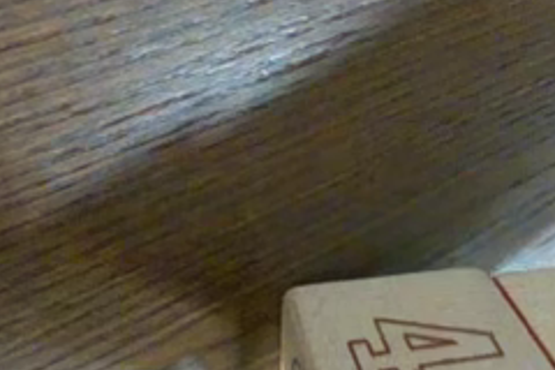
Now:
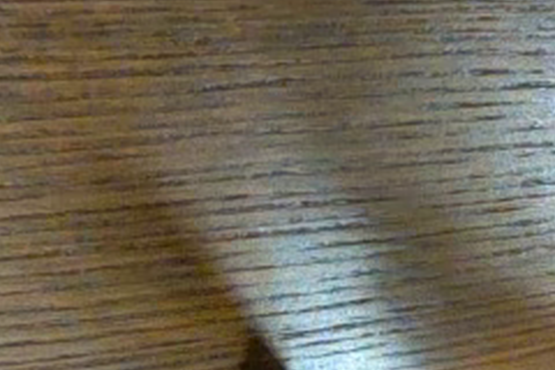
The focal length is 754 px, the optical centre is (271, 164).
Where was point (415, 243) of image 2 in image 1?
out of view
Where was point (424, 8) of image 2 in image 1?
out of view
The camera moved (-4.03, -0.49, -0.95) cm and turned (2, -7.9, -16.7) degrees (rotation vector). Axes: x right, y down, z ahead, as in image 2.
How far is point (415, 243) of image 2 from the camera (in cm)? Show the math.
Match in image 1: out of view, so can't triangulate
Depth: about 8.9 cm
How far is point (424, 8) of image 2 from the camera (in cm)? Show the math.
Match in image 1: out of view, so can't triangulate
Depth: about 7.3 cm
